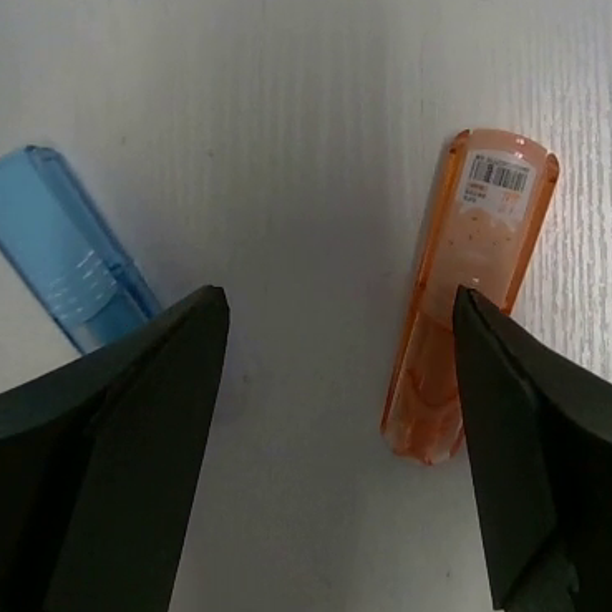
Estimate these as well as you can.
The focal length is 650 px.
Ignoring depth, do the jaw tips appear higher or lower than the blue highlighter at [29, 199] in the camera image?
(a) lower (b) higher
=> (a) lower
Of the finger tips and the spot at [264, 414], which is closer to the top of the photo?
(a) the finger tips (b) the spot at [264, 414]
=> (a) the finger tips
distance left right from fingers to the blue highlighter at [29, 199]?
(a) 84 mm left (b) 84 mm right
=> (a) 84 mm left
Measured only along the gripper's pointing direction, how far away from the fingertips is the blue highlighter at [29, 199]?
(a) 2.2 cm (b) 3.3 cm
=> (b) 3.3 cm
